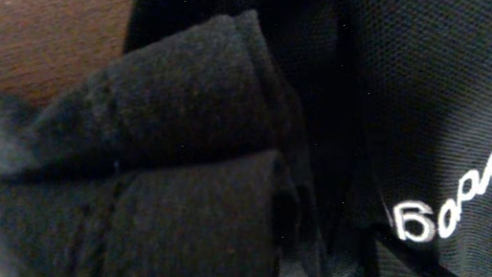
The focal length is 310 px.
| gripper line to the small white logo, vertical (wrist cam) | up by 28 mm |
